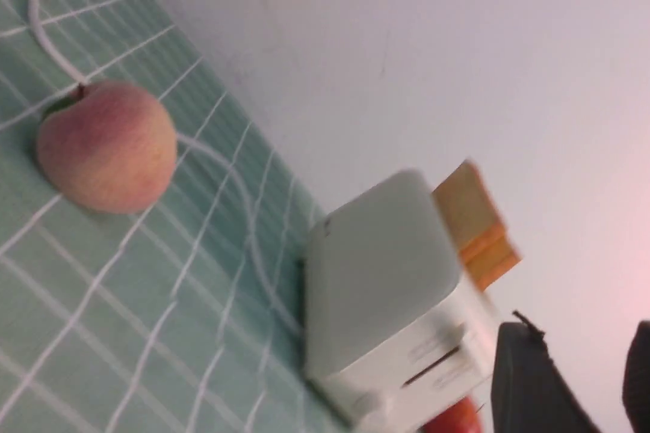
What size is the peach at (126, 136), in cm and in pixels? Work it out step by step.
Physical size ≈ 7.6 cm
Endpoints: (63, 193), (162, 105)
Size in the image = sqrt((162 - 63)^2 + (193 - 105)^2) = 132 px
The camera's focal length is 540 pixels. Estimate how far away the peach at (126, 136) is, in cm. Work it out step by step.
Distance = focal length * physical size / size in the image = 540 * 7.6 / 132 = 31.1 cm
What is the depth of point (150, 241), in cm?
38.3
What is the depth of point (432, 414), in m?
0.500
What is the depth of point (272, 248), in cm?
58.0
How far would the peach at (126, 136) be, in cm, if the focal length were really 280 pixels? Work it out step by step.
Distance = focal length * physical size / size in the image = 280 * 7.6 / 132 = 16.1 cm
